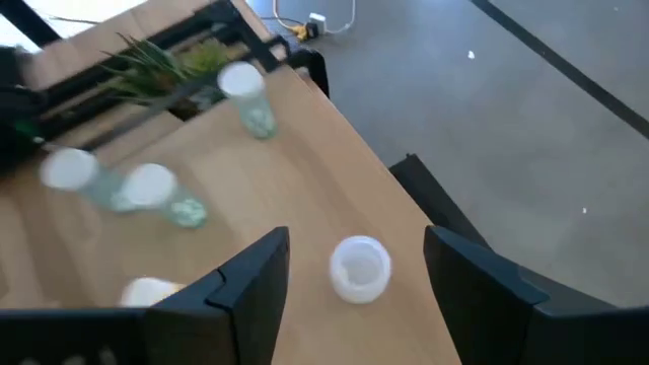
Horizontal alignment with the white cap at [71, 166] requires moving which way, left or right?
left
